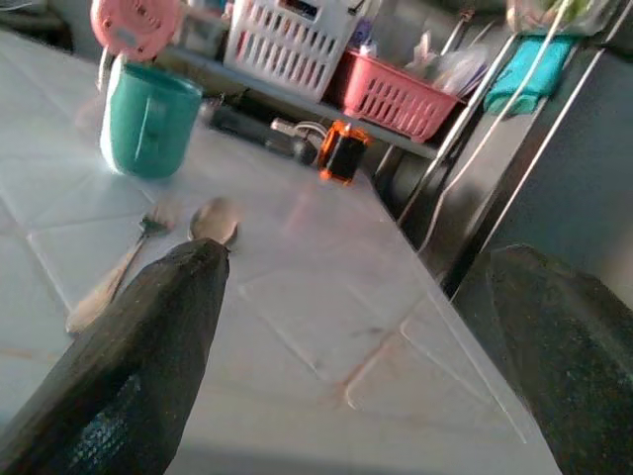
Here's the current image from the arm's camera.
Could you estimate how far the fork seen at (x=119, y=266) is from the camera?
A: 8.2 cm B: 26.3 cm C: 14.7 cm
B: 26.3 cm
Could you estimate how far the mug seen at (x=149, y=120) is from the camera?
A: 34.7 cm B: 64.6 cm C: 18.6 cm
A: 34.7 cm
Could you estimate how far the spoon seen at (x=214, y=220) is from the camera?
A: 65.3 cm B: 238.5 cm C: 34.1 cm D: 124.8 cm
C: 34.1 cm
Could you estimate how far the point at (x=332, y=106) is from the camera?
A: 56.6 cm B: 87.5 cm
B: 87.5 cm
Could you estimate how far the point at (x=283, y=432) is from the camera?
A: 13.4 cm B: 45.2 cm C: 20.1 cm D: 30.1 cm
C: 20.1 cm
